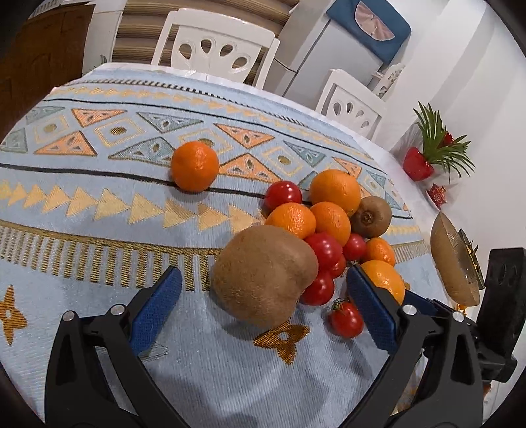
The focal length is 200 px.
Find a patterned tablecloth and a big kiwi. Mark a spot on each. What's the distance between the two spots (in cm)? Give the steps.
Patterned tablecloth: pixel (98, 230), depth ~ 10.4 cm
Big kiwi: pixel (263, 280), depth ~ 9.6 cm
Offset across the image ~ 11.3 cm
Depth offset = 10.4 - 9.6 = 0.8 cm
Straight-line distance = sqrt(offset across the image**2 + depth offset**2) = sqrt(11.3**2 + 0.8**2) = 11.3 cm
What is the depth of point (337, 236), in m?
0.162
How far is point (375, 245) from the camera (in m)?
0.189
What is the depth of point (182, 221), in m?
0.142
